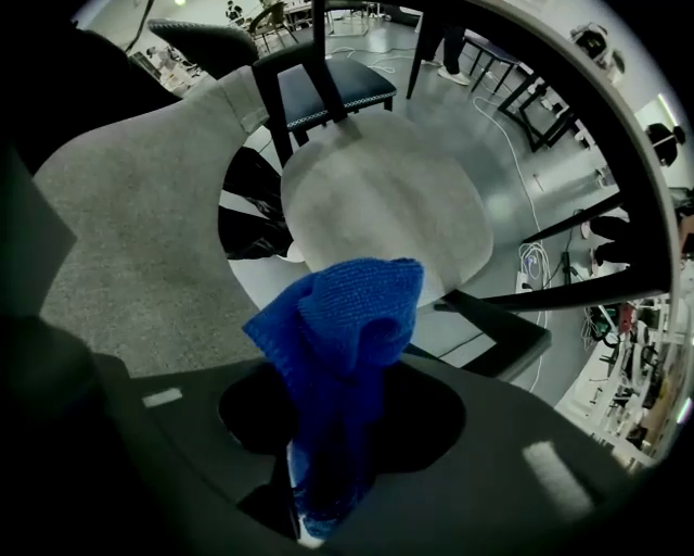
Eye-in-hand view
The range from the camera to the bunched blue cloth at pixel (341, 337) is 2.5 inches.
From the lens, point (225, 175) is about 8.9 inches away.
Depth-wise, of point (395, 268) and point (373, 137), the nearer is point (395, 268).
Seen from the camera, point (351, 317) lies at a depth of 2.4 inches.
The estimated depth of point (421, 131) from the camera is 10.7 inches.
